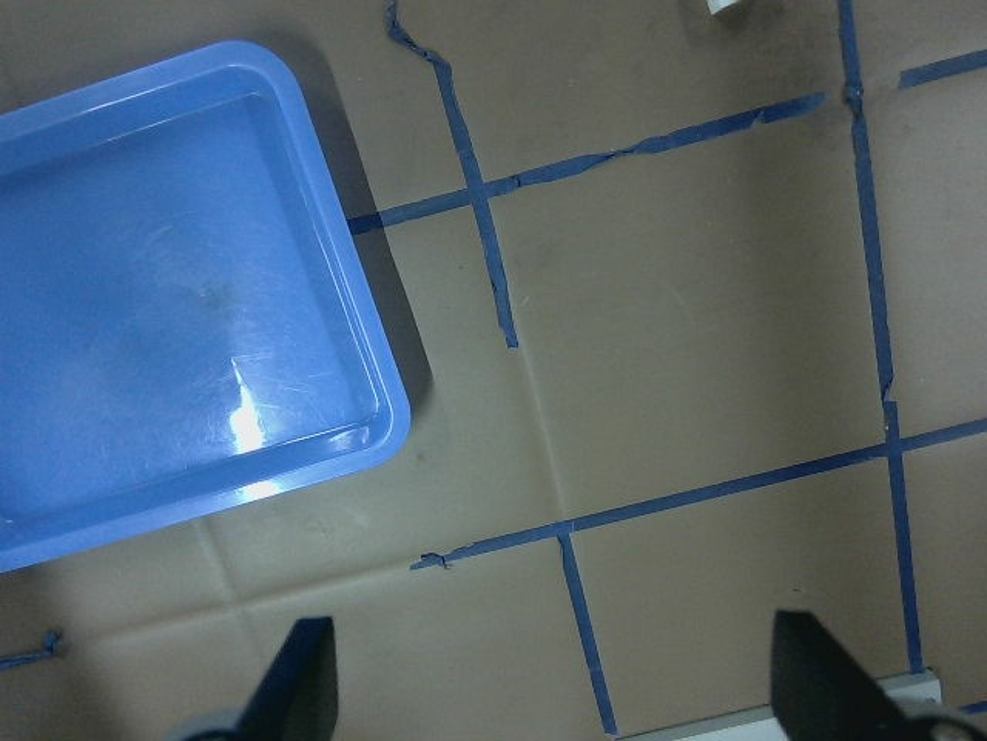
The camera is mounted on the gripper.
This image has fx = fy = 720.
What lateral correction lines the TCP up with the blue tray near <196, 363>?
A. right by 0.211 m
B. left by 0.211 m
B.
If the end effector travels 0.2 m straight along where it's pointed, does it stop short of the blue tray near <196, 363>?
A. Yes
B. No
A.
